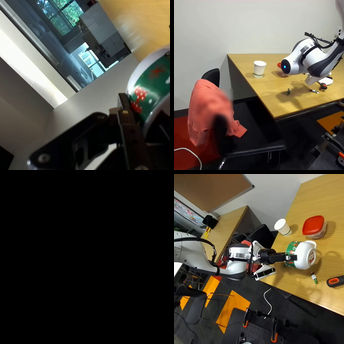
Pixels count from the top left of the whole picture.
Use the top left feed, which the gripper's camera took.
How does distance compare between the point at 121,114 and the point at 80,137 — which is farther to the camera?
the point at 121,114

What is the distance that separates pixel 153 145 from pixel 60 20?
4.994 m

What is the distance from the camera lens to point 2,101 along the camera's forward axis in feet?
7.127

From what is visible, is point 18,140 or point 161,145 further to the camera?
point 18,140

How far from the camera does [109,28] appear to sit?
13.480ft

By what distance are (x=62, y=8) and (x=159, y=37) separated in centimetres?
445.1

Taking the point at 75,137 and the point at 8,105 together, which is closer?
the point at 75,137

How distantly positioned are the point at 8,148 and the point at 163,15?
2.404m

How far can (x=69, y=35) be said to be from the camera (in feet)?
15.485

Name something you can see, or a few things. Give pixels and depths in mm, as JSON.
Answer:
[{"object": "tilted mug", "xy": [158, 82], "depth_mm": 114}]

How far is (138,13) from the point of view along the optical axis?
0.738 meters

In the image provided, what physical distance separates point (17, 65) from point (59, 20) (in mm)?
2279

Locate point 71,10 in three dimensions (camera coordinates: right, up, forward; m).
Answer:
(-0.338, 1.960, 4.604)

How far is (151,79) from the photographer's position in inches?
4.77

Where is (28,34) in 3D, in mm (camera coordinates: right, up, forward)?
(-1191, 1075, 3769)

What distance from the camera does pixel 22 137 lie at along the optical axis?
229.2 cm

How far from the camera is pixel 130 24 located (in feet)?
3.259

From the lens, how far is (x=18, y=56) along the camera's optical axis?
304.9 cm
